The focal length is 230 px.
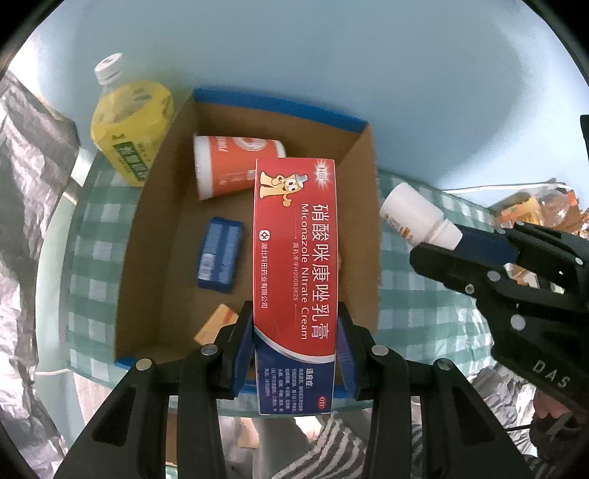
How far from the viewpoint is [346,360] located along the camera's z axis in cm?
8.1

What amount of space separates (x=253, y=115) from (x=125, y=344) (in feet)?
0.96

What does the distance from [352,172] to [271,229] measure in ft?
0.69

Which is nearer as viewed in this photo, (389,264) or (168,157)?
(168,157)

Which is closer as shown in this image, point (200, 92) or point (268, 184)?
point (268, 184)

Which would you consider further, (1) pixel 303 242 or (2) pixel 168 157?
(2) pixel 168 157

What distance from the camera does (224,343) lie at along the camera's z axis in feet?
0.27

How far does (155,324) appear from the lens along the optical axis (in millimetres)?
225

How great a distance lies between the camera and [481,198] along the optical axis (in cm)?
37.9

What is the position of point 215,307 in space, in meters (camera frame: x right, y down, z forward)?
(-0.095, 0.071, 0.259)

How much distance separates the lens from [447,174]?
350mm

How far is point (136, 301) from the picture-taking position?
7.02 inches

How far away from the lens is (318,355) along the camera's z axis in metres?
0.10

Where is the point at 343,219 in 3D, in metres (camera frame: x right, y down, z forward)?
(0.065, -0.039, 0.288)

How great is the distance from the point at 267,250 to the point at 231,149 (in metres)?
0.19

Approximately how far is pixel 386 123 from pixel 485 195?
32.8 centimetres

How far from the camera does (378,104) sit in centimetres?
23.7
